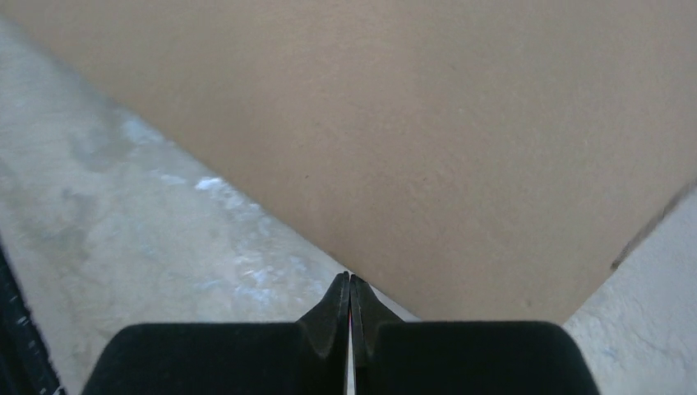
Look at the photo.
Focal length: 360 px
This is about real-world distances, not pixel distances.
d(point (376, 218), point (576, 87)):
116 millimetres
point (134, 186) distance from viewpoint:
181 millimetres
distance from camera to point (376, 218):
166 millimetres
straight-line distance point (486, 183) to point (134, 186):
177 millimetres
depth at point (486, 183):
172 millimetres
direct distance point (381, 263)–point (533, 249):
78 millimetres
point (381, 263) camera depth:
165 millimetres
